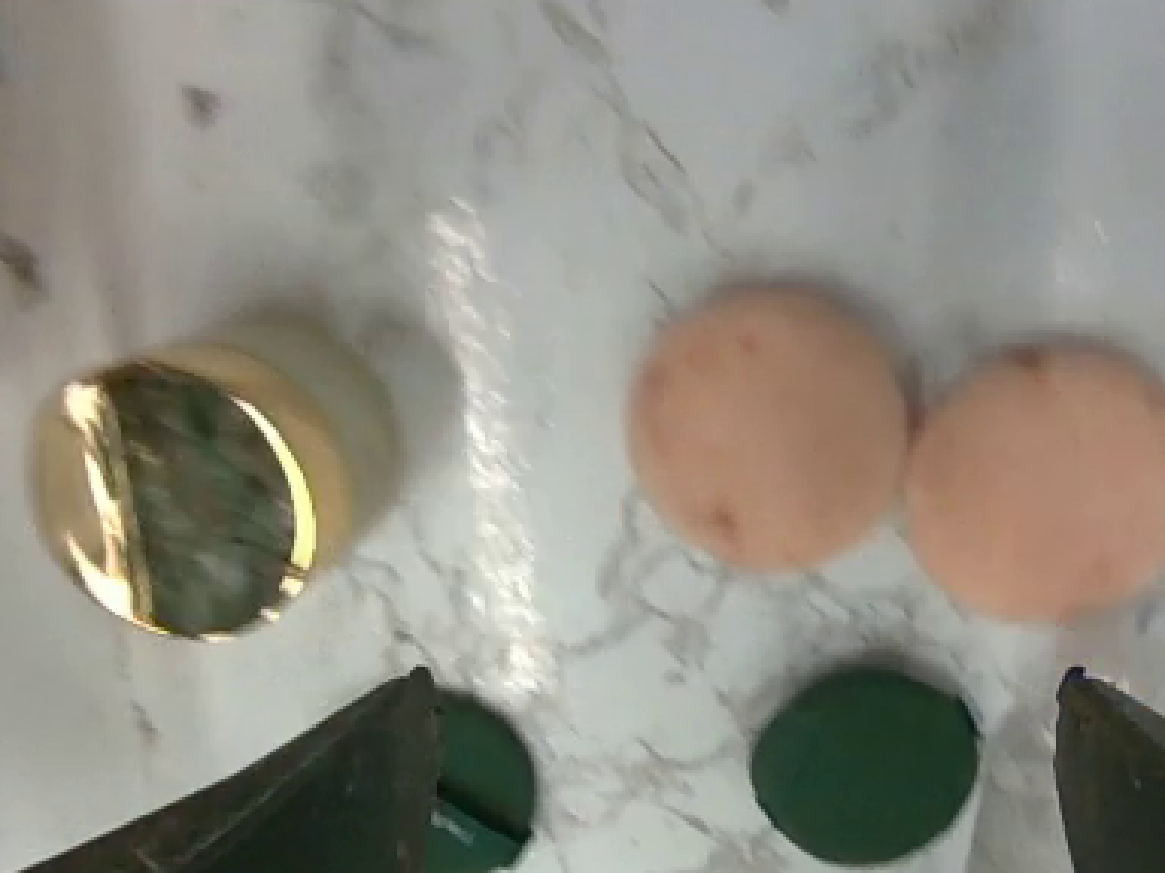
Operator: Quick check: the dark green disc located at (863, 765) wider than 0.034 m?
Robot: yes
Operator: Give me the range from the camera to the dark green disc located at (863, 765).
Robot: about 0.27 m
